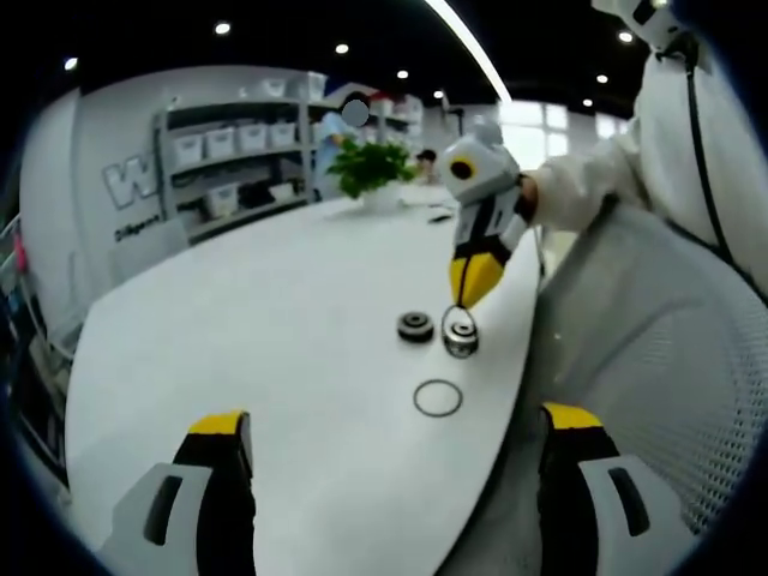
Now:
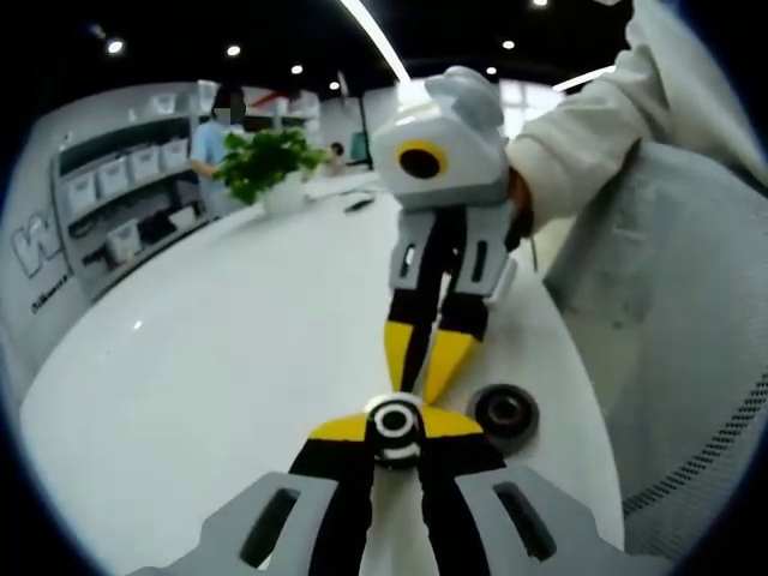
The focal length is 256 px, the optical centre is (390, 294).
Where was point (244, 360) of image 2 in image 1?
[346, 292]
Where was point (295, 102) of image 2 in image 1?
[400, 105]
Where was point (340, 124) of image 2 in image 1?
[439, 135]
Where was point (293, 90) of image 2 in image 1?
[398, 94]
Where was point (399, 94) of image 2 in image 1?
[500, 112]
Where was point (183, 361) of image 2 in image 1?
[302, 287]
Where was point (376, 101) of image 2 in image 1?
[476, 117]
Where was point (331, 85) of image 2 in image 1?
[435, 94]
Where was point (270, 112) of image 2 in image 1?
[376, 111]
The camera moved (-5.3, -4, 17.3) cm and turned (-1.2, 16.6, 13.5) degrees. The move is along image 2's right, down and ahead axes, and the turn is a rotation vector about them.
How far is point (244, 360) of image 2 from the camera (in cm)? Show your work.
In image 1: (346, 292)
Lens distortion: too large to triangulate
Depth ≈ 19.4 cm
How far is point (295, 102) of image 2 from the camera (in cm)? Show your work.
In image 1: (400, 105)
Lens distortion: too large to triangulate
Depth ≈ 292.6 cm
